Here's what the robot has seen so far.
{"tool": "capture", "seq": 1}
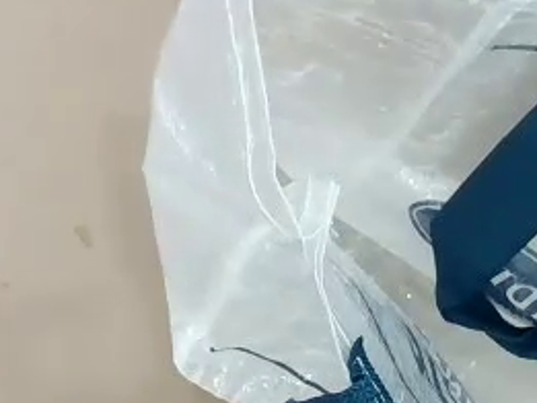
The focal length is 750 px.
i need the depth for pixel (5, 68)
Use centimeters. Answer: 41.6
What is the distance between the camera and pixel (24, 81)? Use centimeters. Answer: 41.7
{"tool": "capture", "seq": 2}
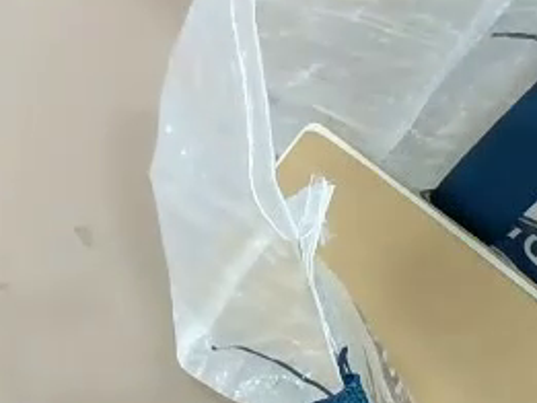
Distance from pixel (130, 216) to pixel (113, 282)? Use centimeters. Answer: 3.8
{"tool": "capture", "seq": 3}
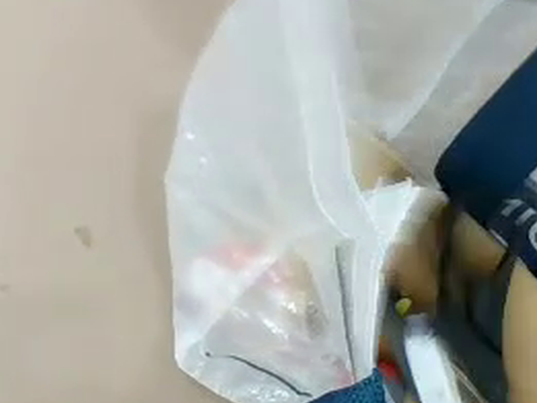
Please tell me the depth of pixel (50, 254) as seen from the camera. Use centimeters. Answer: 41.0
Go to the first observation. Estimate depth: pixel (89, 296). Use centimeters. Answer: 41.0
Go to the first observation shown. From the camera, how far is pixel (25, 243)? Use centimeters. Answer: 40.9
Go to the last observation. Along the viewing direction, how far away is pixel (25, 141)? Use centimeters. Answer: 41.4
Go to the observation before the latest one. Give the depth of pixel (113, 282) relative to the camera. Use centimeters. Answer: 41.2
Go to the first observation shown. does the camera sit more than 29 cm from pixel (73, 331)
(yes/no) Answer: Yes
